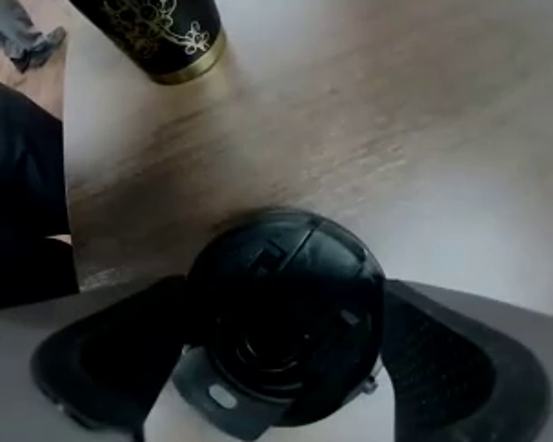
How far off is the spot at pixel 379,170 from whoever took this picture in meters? 0.134
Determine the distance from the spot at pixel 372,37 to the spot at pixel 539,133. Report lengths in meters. 0.122
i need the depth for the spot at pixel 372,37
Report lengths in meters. 0.136
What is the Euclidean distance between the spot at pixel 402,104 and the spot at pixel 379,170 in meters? 0.040
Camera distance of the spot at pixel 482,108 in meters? 0.126
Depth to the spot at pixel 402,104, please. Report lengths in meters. 0.131
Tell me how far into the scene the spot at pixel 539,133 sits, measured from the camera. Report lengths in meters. 0.120
